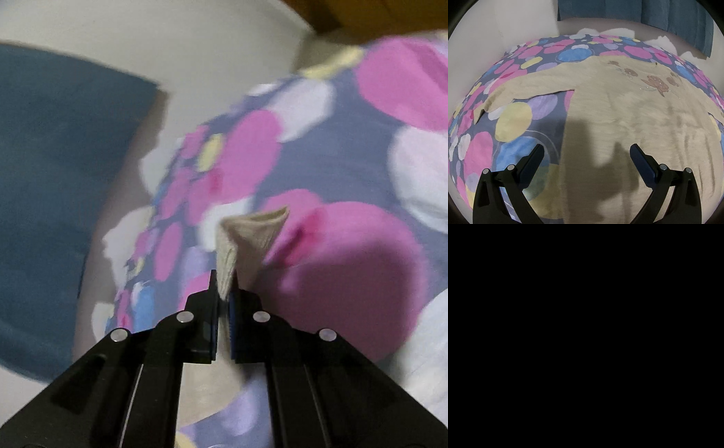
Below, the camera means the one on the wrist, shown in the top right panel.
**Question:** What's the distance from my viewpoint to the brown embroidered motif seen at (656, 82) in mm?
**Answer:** 265 mm

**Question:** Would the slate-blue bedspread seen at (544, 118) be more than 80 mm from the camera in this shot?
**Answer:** Yes

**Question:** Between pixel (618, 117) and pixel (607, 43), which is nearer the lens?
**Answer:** Pixel (618, 117)

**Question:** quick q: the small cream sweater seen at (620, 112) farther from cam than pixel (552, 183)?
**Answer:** Yes

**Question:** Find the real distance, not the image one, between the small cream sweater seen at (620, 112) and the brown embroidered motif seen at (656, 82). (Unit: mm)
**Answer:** 197 mm

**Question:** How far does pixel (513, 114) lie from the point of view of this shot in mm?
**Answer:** 201 mm

